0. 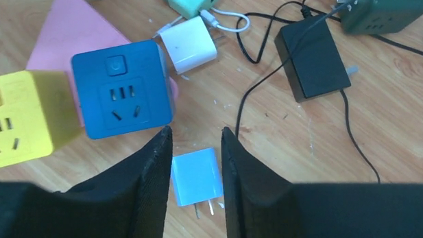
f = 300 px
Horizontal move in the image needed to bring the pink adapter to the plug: left.
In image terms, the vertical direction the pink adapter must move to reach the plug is down.
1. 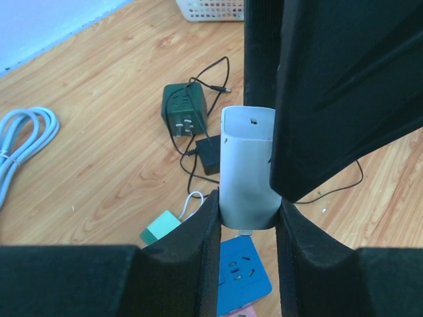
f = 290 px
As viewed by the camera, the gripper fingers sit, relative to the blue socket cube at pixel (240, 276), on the right.
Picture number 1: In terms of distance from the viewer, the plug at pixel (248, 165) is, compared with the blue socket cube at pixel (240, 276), closer.
